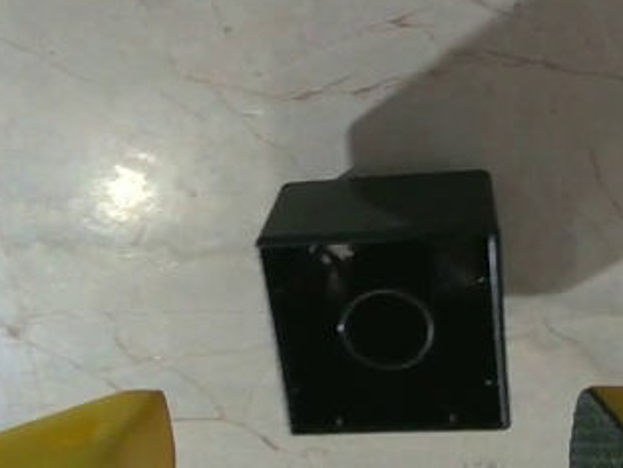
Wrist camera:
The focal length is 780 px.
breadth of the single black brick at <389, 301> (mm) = 31
